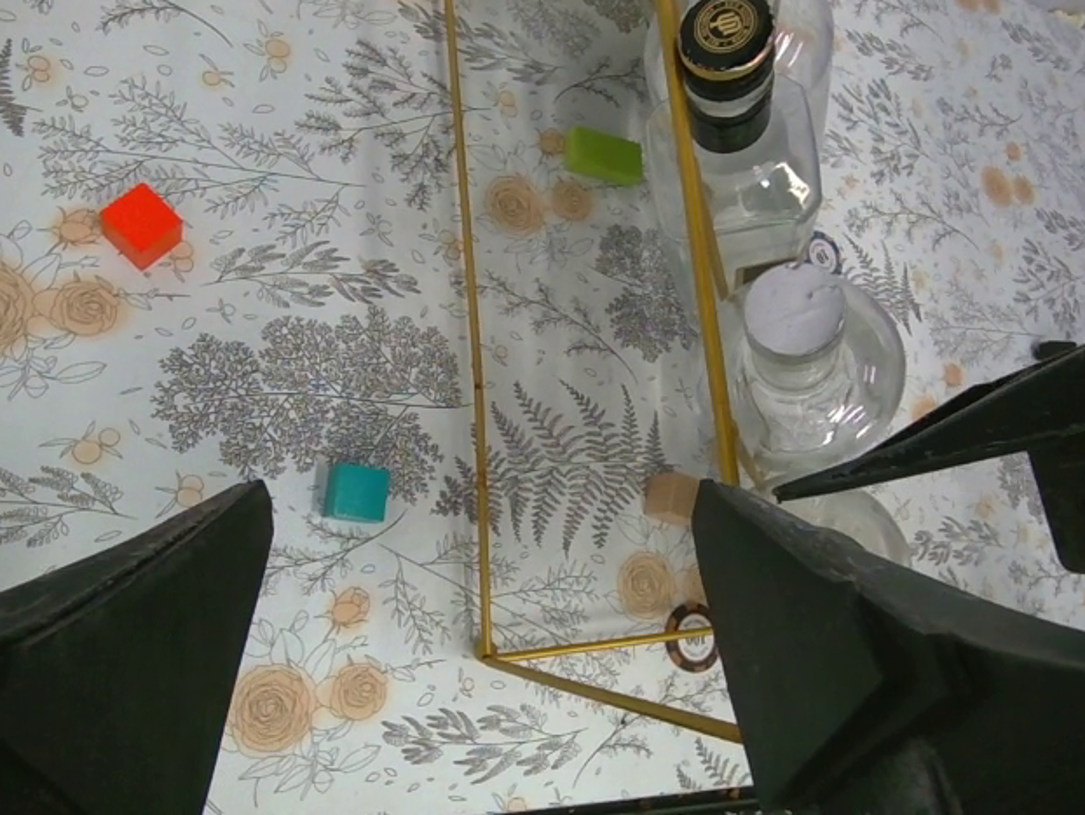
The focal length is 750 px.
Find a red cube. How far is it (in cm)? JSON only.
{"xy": [138, 220], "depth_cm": 33.7}
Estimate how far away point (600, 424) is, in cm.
44.7
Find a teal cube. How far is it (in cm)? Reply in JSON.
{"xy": [353, 482], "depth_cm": 35.4}
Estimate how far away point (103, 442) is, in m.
0.34
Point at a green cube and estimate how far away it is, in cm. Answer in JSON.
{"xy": [606, 156], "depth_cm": 47.9}
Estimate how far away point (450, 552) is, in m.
0.39
